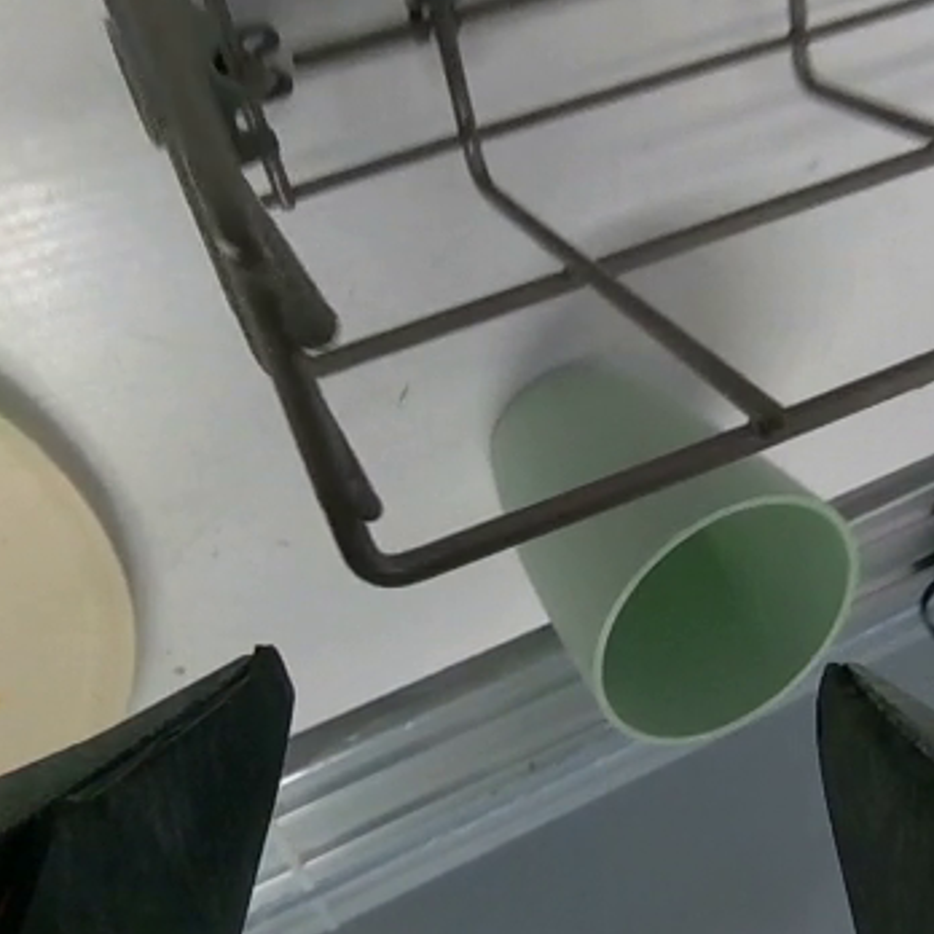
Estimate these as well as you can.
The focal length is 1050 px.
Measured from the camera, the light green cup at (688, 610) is 31.3 cm away.
